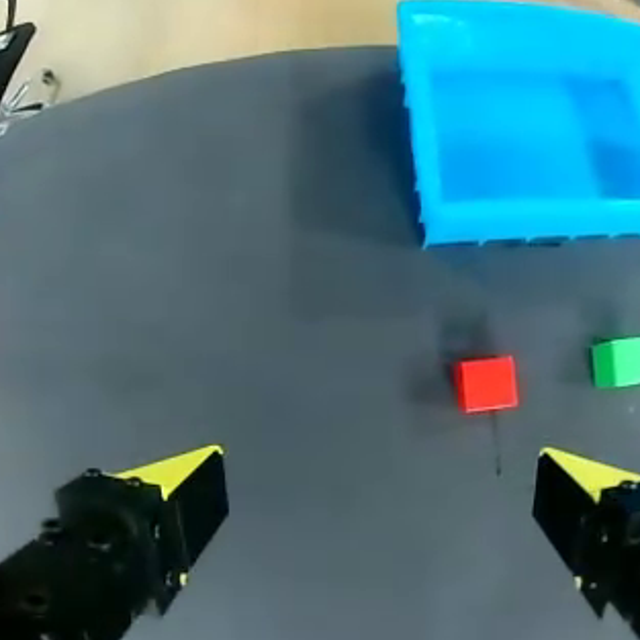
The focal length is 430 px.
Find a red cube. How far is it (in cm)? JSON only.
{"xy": [483, 383], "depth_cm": 23.9}
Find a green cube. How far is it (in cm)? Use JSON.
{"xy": [618, 360], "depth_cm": 23.8}
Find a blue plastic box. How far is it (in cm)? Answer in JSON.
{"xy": [557, 138], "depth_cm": 29.6}
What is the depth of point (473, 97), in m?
0.298
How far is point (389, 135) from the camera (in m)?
0.301
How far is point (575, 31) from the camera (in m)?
0.258
